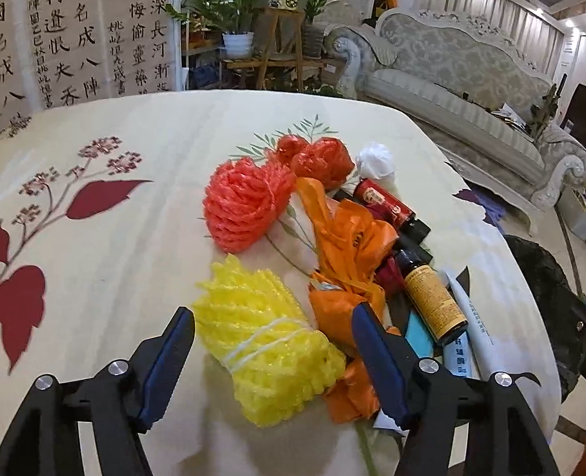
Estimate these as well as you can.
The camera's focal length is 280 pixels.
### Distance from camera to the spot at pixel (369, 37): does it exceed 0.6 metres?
yes

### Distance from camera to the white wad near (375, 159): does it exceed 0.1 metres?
yes

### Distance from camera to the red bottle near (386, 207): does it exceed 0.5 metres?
no

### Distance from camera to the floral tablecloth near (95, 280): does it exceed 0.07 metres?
yes

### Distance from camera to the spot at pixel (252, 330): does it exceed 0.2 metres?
no

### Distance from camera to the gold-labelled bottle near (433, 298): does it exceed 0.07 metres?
yes

